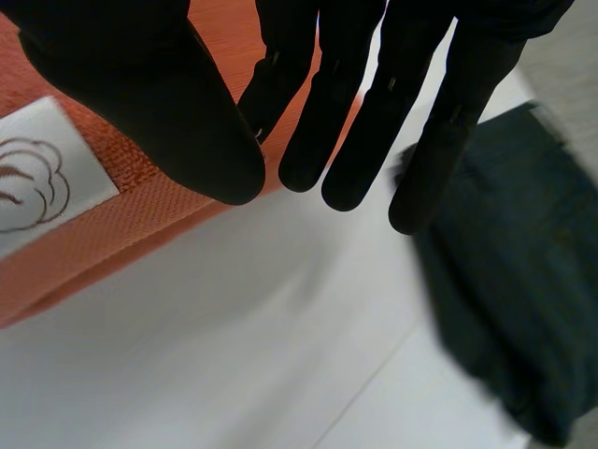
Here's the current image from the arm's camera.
**I want to know how far pixel (228, 238) is from the camera.
A: 0.219 m
B: 1.734 m
C: 0.870 m
D: 0.437 m**
A

**I want to know how far pixel (178, 434) is from the camera.
A: 0.054 m
B: 0.103 m
C: 0.195 m**
C

**I want to know how far pixel (564, 20) is from the camera.
A: 0.338 m
B: 0.500 m**
B

